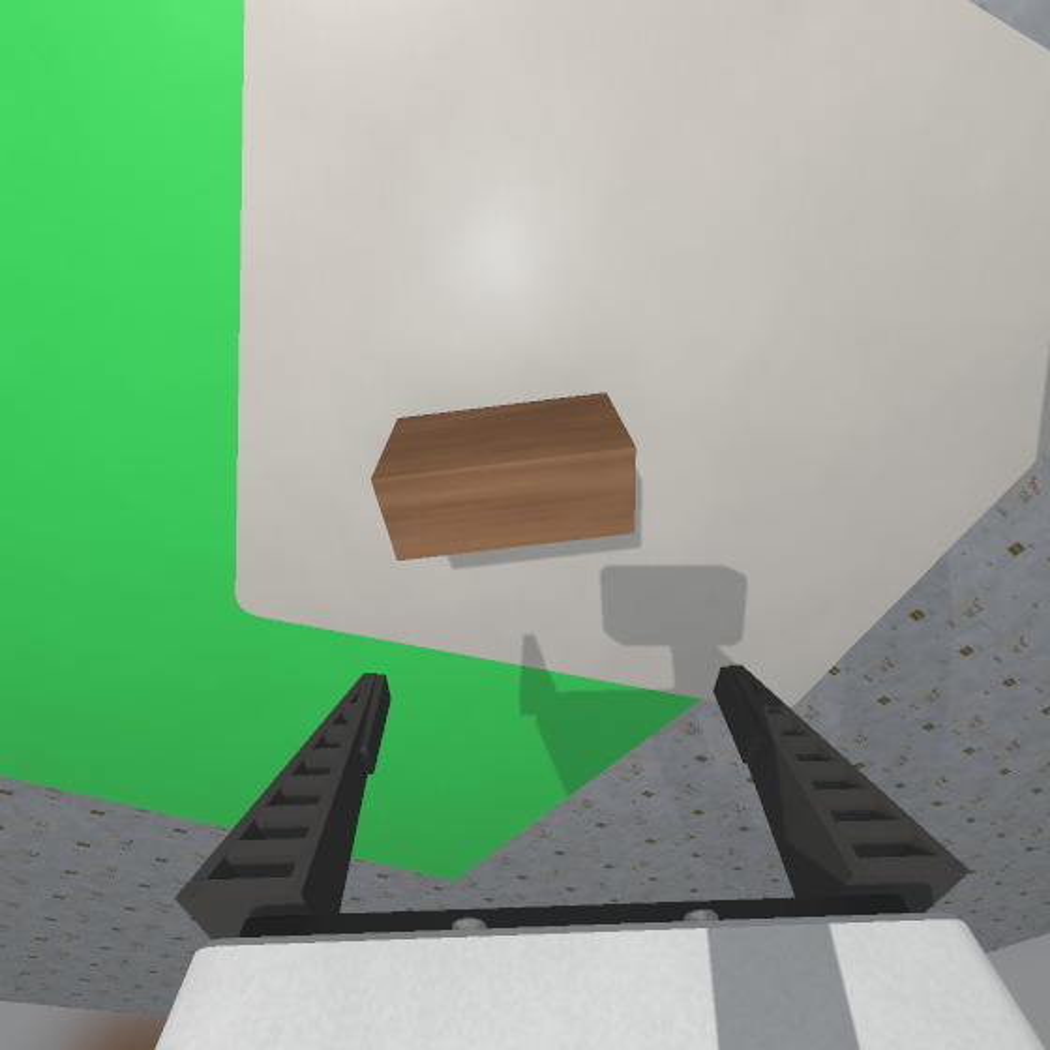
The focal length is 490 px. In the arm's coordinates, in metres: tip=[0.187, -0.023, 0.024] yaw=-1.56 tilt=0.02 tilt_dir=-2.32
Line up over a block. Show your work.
Block: at (507, 477)
Where the gripper would land: (532, 497)
Offset right in the picture ≈ -0.010 m
Offset up in the picture ≈ 0.009 m
Picture right, in the arm's axes = (cos(yaw), sin(yaw)) = (cos(-1.56), sin(-1.56)) = (0.011, -1.000)
Picture up, in the arm's axes = (-sin(yaw), cos(yaw)) = (1.000, 0.011)
Move = offset right × picture right + offset up × picture up = -0.010 × (0.011, -1.000) + 0.009 × (1.000, 0.011) = (0.009, 0.010) m
New position = tip + move = (0.187, -0.023) + (0.009, 0.010) = (0.196, -0.013) m
Length of the move = √(0.009² + 0.010²) = 0.013 m
Lined up before moving (within 0.02 m)? 0.013 < 0.02, so yes
